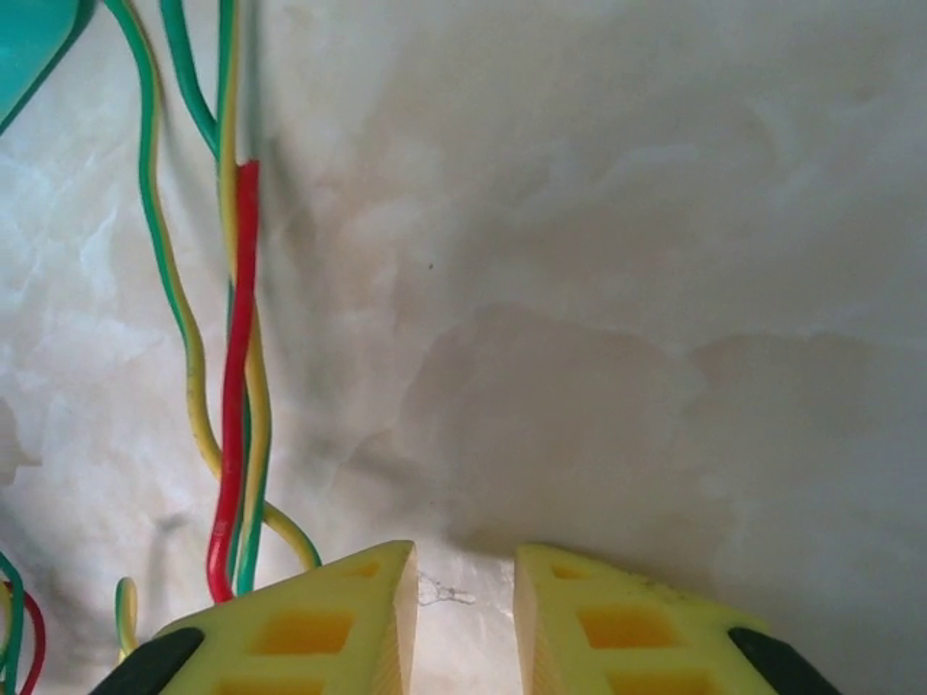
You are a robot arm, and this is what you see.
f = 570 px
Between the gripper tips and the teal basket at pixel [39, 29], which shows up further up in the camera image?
the teal basket at pixel [39, 29]

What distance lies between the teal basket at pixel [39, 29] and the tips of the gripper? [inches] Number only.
4.9

